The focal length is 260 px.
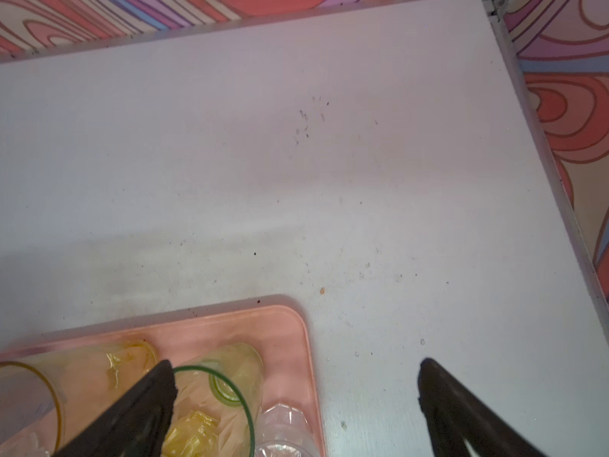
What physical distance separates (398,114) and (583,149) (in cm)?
24.2

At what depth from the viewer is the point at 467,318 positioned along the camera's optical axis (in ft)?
1.028

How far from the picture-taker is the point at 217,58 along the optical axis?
0.385 m

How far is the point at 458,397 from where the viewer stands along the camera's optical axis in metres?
0.079

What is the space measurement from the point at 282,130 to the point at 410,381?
1.100 ft

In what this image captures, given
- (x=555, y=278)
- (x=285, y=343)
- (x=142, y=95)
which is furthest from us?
(x=142, y=95)

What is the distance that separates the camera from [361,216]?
1.103 feet

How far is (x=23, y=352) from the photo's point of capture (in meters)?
0.288

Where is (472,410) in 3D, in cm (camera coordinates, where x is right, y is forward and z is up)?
(4.6, 7.3, -4.7)

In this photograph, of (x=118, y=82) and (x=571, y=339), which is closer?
(x=571, y=339)

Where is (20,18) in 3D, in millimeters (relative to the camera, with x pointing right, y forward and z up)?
(-420, 360, 290)

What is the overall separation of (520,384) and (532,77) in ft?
1.354

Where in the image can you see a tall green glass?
(218, 396)

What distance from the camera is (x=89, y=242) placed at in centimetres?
32.1

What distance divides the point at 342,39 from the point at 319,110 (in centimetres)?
12.3

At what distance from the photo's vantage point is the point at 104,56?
38.2cm

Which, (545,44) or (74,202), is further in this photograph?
(545,44)

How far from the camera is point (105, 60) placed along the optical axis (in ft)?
1.247
